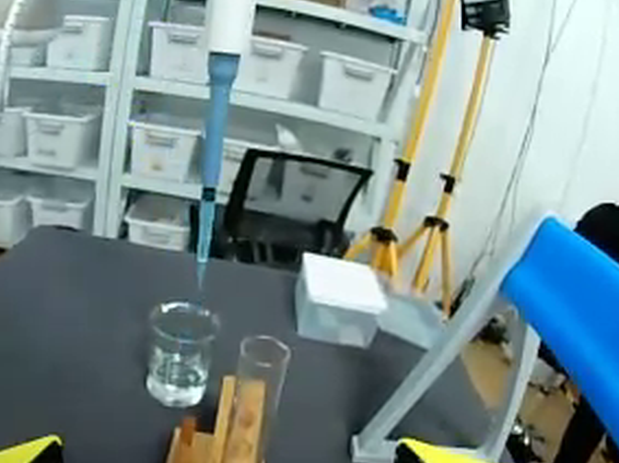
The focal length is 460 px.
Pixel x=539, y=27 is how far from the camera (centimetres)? Depth: 219.5 cm.
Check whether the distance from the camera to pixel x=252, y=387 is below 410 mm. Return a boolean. True
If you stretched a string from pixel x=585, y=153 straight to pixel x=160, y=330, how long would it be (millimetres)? They're about 2833 mm apart.
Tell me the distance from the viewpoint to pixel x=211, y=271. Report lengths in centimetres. Close to 69.8 cm.
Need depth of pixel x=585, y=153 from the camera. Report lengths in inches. Estimated at 96.9 in.
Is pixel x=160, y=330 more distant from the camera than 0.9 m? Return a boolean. False
